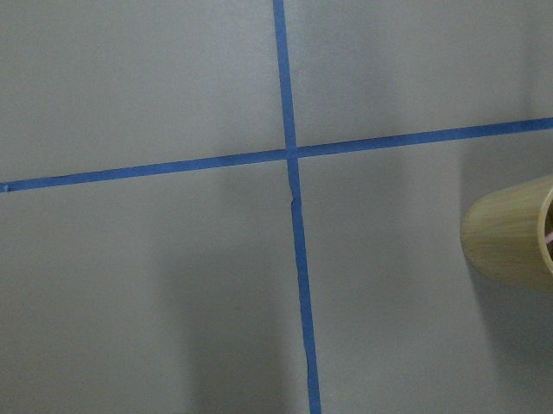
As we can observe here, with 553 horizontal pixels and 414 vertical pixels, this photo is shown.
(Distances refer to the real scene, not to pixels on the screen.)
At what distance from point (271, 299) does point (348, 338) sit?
0.253ft

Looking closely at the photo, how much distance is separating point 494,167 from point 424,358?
0.180 meters

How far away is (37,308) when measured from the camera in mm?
391

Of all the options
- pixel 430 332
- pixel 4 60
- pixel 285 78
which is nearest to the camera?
pixel 430 332

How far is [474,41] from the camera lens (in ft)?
1.197

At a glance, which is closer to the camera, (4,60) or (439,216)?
(439,216)

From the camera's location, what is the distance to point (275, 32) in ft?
1.262

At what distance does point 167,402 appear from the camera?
372 mm

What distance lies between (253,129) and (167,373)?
0.244m

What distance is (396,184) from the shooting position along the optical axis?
364 mm

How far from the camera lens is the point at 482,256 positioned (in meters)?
0.315

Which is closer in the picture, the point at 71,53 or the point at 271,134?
the point at 271,134

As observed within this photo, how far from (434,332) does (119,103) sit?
14.43 inches

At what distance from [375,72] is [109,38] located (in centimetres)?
26.6

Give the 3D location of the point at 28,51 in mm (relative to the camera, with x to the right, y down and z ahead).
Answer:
(-256, -159, 410)

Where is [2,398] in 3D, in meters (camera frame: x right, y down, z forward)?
(-0.270, 0.189, 0.388)

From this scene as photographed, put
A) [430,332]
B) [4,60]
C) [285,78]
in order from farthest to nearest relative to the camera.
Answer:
1. [4,60]
2. [285,78]
3. [430,332]

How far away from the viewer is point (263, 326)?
367 millimetres

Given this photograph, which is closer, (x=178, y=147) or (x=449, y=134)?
(x=449, y=134)

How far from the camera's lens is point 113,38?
0.401 metres

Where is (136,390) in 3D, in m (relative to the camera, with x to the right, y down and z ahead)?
(-0.132, 0.174, 0.375)

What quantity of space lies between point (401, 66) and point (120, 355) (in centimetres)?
37.9

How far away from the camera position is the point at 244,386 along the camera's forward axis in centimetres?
36.5
